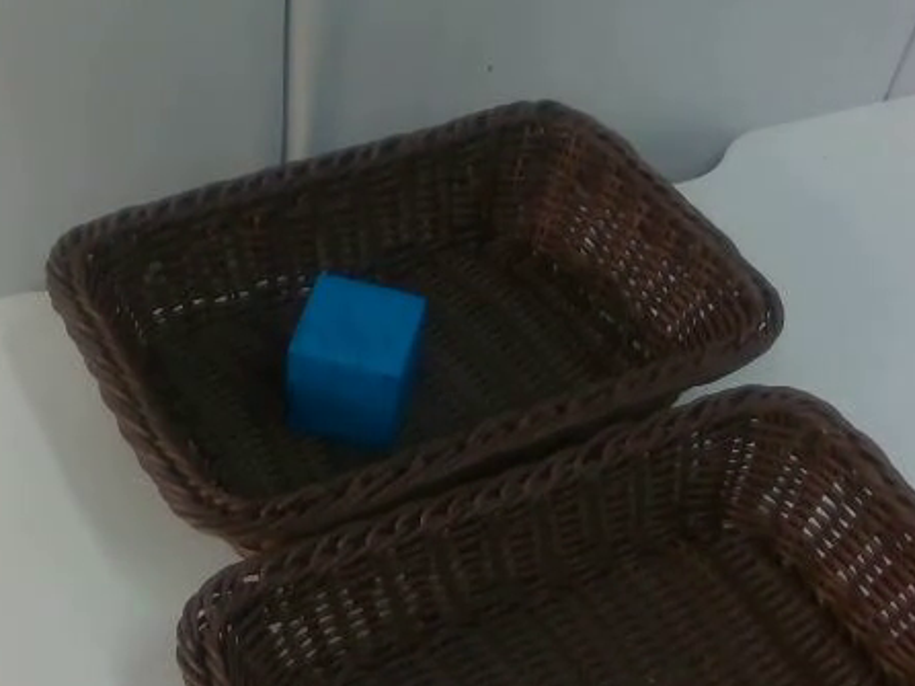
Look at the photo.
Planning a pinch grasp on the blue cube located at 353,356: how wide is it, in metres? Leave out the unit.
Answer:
0.054
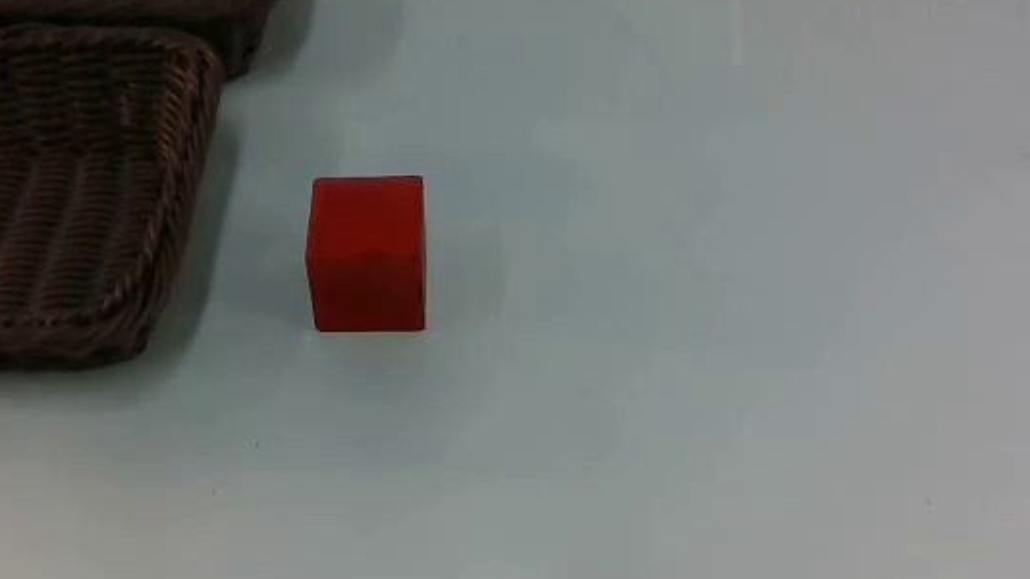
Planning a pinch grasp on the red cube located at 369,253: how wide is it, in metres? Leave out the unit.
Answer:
0.049
